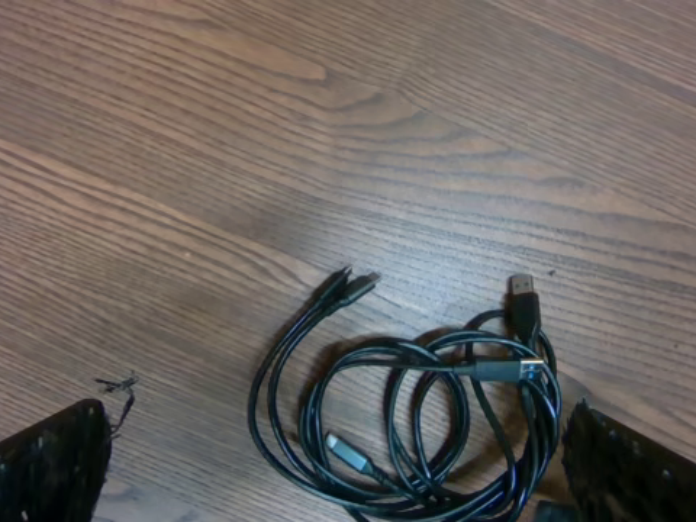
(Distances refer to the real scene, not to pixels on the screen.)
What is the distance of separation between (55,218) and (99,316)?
6.7 cm

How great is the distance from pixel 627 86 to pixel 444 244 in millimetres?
173

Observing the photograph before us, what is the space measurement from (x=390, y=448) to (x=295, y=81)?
23.9 cm

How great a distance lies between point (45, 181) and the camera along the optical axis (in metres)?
0.288

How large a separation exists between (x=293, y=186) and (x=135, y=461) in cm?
19.2

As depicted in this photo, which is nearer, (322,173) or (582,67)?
(322,173)

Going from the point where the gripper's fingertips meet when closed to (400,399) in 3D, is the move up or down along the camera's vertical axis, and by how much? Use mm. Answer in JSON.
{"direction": "down", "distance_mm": 53}

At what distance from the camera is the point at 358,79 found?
31.0 centimetres

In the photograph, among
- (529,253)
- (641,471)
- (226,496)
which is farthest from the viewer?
(529,253)

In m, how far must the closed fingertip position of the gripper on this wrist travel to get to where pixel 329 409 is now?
0.203

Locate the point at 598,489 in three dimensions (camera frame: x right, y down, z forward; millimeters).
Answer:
(45, 41, 85)

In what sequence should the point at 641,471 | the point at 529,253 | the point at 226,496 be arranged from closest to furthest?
the point at 641,471
the point at 226,496
the point at 529,253

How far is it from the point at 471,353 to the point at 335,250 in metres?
0.107

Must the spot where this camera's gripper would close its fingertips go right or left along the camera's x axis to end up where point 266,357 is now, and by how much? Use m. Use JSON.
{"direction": "left", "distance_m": 0.049}

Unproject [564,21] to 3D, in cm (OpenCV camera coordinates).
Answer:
(15.1, -16.7, 32.6)

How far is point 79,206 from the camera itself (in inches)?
11.34

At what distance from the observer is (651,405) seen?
0.307 m

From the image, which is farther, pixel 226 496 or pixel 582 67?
pixel 582 67

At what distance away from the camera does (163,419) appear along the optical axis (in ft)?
0.924

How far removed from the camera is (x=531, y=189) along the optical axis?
1.028ft

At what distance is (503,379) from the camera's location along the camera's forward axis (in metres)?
0.278

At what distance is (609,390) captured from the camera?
306 mm

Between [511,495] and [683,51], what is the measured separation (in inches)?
12.72

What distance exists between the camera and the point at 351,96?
308 mm

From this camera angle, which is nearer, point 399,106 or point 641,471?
point 641,471

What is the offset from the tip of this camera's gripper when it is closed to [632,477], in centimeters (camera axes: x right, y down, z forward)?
(4.7, 0.1, -2.0)

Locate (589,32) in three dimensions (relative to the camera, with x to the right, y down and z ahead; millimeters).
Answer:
(168, -159, 327)
